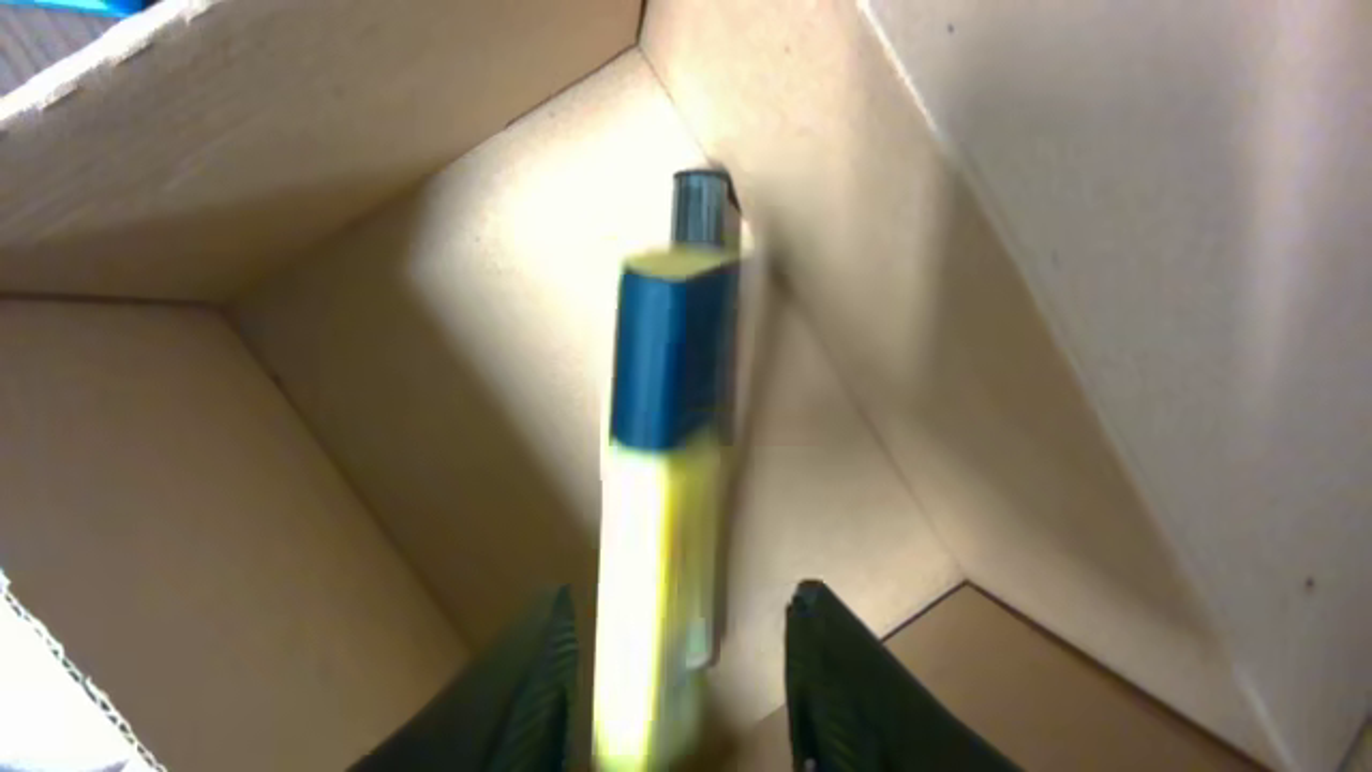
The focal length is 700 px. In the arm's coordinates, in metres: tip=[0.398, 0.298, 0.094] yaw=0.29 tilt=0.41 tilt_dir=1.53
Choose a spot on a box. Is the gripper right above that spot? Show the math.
Box: pixel (335, 189)
Spot straight below the gripper: (629, 493)
Offset right in the image ≈ -0.067 m
Offset up in the image ≈ 0.074 m
Image right, in the arm's axes = (cos(yaw), sin(yaw)) = (cos(0.29), sin(0.29)) = (0.958, 0.286)
Image up, in the arm's axes = (-sin(yaw), cos(yaw)) = (-0.286, 0.958)
Move = offset right · image right + offset up · image up = -0.067 · (0.958, 0.286) + 0.074 · (-0.286, 0.958) = (-0.085, 0.052) m
New position = tip + move = (0.398, 0.298) + (-0.085, 0.052) = (0.313, 0.350) m
Distance to move = √((-0.085)² + 0.052²) = 0.100 m
Lined up (within 0.02 m)? 0.100 ≥ 0.02, so no
